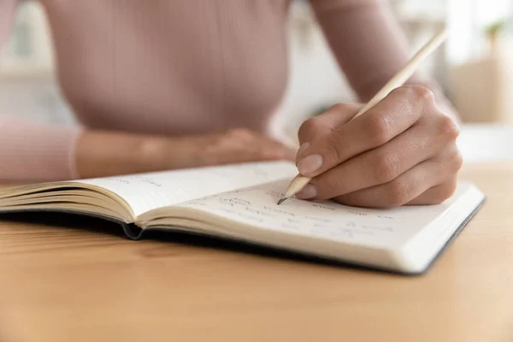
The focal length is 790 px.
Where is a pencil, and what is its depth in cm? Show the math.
Pixel: (377, 98)
Endpoints: (278, 204), (445, 28)
Size in pixels = √((445 − 278)² + (204 − 28)²) = 243 px
True size ≈ 13.5 cm
Distance from the camera = focal length × true size / size in pixels = 790 × 13.5 / 243 = 43.9 cm
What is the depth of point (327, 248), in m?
0.33
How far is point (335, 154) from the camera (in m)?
0.39
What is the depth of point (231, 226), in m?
0.35
